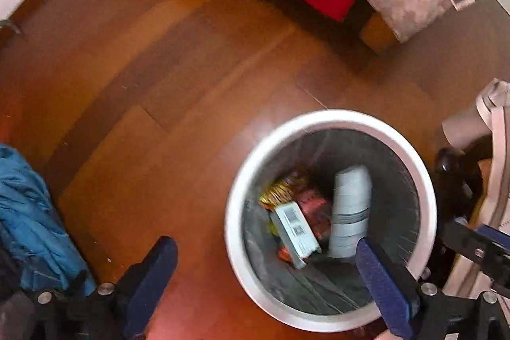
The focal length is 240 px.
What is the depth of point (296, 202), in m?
0.43
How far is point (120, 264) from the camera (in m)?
0.44
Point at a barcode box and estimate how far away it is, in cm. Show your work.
Position in the image: (295, 230)
Opposite edges: (281, 241), (309, 226)
Size in the image = √((309 − 281)² + (241 − 226)²) = 32 px
Physical size ≈ 5.3 cm
Depth = focal length × physical size ÷ size in the image = 240 × 5.3 ÷ 32 = 39.8 cm
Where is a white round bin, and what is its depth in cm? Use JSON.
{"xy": [328, 317], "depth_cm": 22.6}
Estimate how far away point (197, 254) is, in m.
0.46
